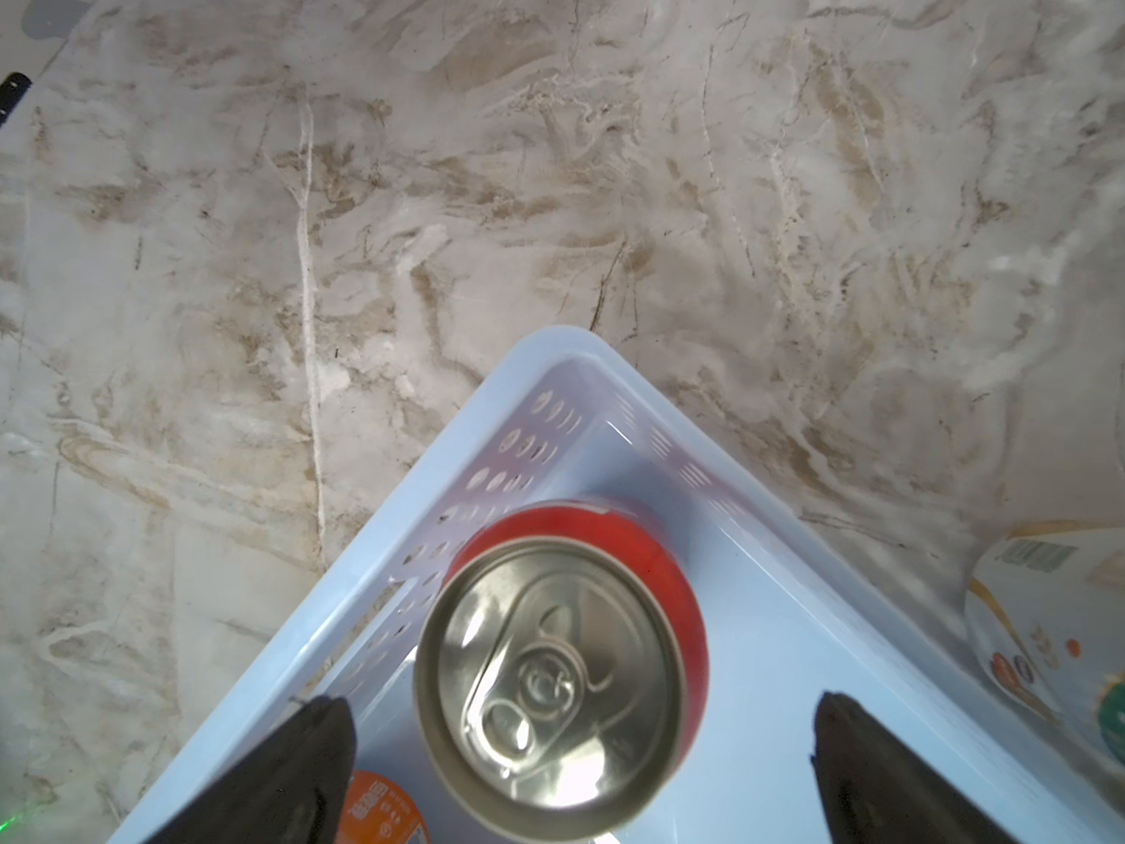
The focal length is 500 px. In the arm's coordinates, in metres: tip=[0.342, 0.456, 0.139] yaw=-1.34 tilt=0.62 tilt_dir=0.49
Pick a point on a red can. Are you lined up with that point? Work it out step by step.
Red can: at (561, 666)
Spot straight below the gripper: (588, 717)
Gap right in the picture ≈ -0.005 m
Gap up in the picture ≈ 0.008 m
Picture right, in the arm's axes = (cos(yaw), sin(yaw)) = (cos(-1.34), sin(-1.34)) = (0.229, -0.973)
Picture up, in the arm's axes = (-sin(yaw), cos(yaw)) = (0.973, 0.229)
Move = gap right * picture right + gap up * picture up = -0.005 * (0.229, -0.973) + 0.008 * (0.973, 0.229) = (0.007, 0.007) m
Goal = tip + move = (0.342, 0.456) + (0.007, 0.007) = (0.349, 0.463) m
Distance to move = sqrt(0.007^2 + 0.007^2) = 0.010 m
Lined up (within 0.02 m)? 0.010 < 0.02, so yes
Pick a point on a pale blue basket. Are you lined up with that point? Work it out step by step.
Pale blue basket: at (831, 635)
Spot straight below the gripper: (588, 717)
Gap right in the picture ≈ 0.077 m
Gap up in the picture ≈ -0.007 m, after correcting for the viewing angle (in raw pixels, the point is above the landing spot)
Picture right, in the arm's axes = (cos(yaw), sin(yaw)) = (cos(-1.34), sin(-1.34)) = (0.229, -0.973)
Picture up, in the arm's axes = (-sin(yaw), cos(yaw)) = (0.973, 0.229)
Move = gap right * picture right + gap up * picture up = 0.077 * (0.229, -0.973) + (-0.007) * (0.973, 0.229) = (0.011, -0.077) m
Goal = tip + move = (0.342, 0.456) + (0.011, -0.077) = (0.353, 0.379) m
Distance to move = sqrt(0.011^2 + (-0.077)^2) = 0.078 m
Lined up (within 0.02 m)? 0.078 >= 0.02, so no
